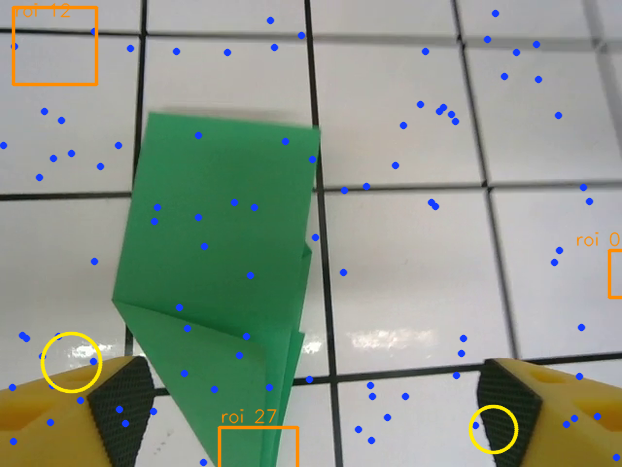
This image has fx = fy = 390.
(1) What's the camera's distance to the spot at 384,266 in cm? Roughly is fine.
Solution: 21 centimetres
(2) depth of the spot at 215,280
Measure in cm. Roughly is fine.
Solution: 20 centimetres
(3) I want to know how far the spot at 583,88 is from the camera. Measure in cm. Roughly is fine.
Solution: 25 centimetres
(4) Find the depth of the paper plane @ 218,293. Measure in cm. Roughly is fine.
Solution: 20 centimetres
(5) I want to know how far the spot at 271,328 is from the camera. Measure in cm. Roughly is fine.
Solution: 19 centimetres
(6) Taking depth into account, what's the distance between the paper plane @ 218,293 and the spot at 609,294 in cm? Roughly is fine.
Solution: 22 centimetres
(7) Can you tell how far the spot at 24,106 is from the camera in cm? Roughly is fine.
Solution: 21 centimetres
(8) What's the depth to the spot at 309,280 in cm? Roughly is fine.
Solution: 20 centimetres
